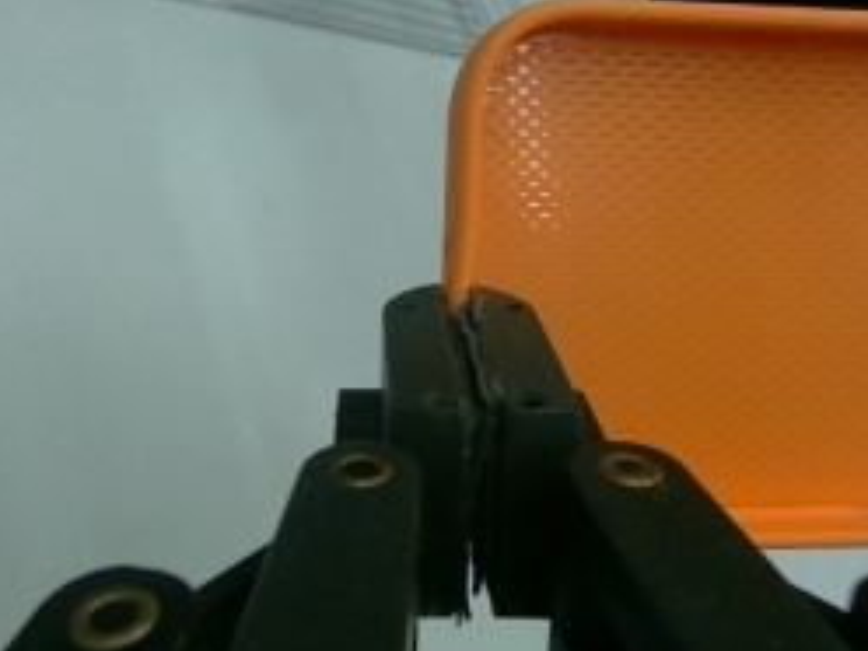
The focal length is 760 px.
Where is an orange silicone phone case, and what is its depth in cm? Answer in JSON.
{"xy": [792, 201], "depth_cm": 9.8}
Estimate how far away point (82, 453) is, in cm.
18.9
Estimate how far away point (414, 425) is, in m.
0.074
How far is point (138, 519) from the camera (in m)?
0.189
